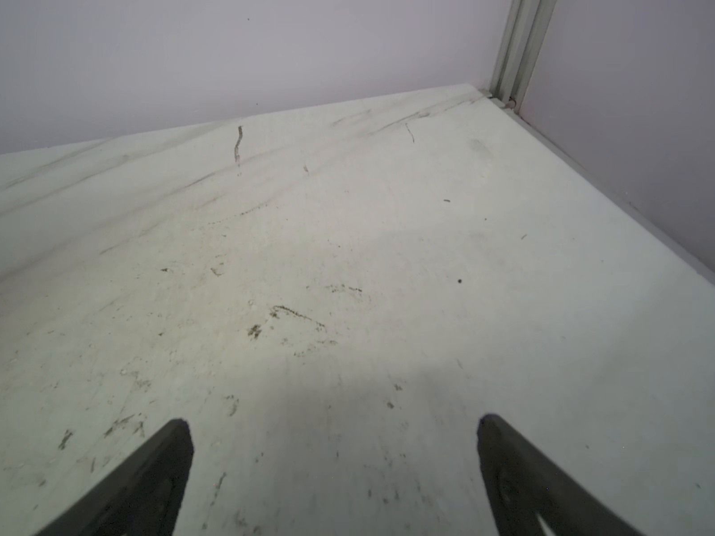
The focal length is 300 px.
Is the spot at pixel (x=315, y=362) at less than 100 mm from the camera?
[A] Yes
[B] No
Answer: [B]
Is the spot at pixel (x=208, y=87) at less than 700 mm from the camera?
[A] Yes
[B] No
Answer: [A]
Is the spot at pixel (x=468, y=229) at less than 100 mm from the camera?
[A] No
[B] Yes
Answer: [A]
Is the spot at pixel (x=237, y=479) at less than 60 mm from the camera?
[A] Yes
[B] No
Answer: [B]
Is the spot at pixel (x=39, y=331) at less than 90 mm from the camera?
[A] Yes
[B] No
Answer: [B]
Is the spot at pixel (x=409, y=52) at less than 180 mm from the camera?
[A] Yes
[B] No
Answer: [B]
